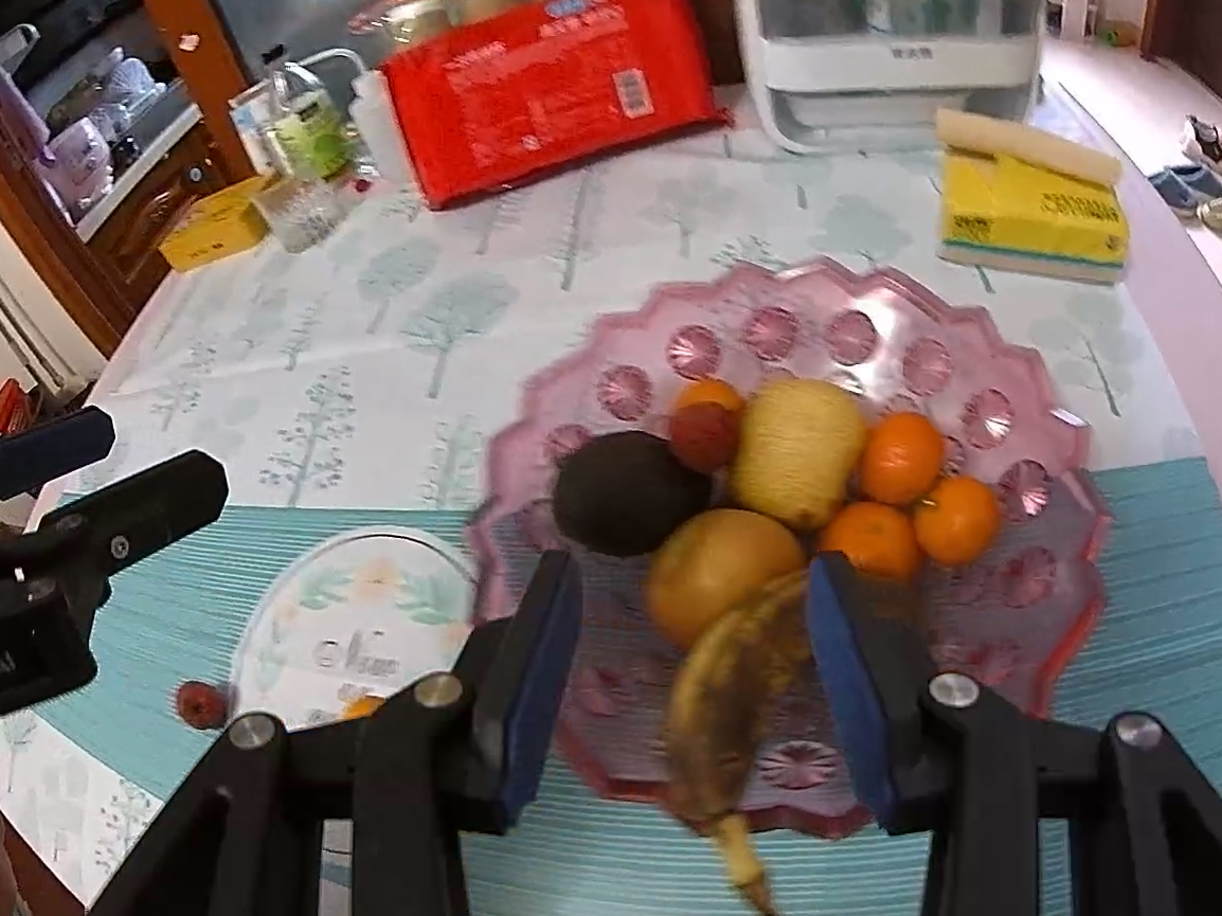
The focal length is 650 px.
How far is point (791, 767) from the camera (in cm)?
20.7
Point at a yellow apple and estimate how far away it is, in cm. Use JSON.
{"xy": [723, 575], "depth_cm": 24.0}
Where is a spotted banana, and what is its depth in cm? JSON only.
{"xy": [729, 718], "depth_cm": 18.2}
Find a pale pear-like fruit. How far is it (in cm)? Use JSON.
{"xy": [803, 453], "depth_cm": 27.5}
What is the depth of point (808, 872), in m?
0.216
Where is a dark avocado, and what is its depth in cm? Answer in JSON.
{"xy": [623, 490], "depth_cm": 27.1}
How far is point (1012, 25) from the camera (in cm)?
41.5
